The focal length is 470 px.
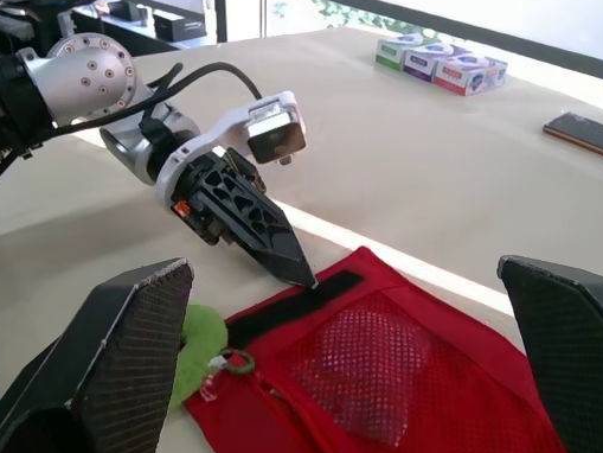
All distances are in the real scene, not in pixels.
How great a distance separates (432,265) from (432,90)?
395 millimetres

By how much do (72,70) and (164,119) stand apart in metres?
0.067

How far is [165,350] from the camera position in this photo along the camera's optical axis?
84 millimetres

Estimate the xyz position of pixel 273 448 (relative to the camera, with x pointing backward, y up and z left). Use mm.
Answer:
(-230, -114, 14)

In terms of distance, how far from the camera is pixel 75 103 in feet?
1.057

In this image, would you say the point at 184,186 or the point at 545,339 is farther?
the point at 184,186

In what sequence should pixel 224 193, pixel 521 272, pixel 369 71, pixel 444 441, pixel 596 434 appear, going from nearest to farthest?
1. pixel 596 434
2. pixel 521 272
3. pixel 444 441
4. pixel 224 193
5. pixel 369 71

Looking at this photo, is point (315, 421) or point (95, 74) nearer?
point (315, 421)

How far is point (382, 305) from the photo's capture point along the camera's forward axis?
0.308 metres

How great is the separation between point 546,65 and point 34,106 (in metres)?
0.802

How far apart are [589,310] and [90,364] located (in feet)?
0.242

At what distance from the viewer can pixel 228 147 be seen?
13.27 inches

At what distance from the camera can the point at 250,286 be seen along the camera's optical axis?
327mm

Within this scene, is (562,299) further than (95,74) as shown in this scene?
No

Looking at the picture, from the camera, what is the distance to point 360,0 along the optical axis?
40.26 inches

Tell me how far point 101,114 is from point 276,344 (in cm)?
21.4

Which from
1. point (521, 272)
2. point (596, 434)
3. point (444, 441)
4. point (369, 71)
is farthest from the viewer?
point (369, 71)

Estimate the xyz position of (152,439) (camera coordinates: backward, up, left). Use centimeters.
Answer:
(-7.6, -3.6, 2.5)

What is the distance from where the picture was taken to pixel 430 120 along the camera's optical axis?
58.4cm

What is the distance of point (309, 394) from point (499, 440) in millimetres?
102

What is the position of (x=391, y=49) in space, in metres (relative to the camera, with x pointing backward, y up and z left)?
(-0.727, 0.274, -0.140)

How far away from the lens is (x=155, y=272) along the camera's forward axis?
0.283 ft

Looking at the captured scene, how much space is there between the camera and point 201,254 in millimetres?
353
